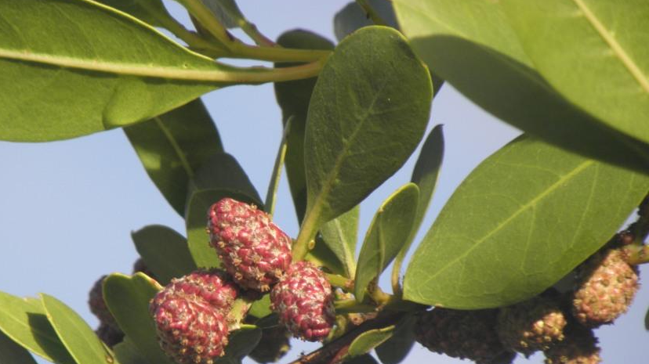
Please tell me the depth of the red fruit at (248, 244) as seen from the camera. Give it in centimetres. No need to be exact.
I'd estimate 17cm.

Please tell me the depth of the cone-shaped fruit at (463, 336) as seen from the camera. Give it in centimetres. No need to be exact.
I'd estimate 18cm.

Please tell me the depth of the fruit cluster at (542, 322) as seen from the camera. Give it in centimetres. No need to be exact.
I'd estimate 18cm.

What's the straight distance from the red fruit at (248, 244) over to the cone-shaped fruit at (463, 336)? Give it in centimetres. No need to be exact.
Close to 3cm.

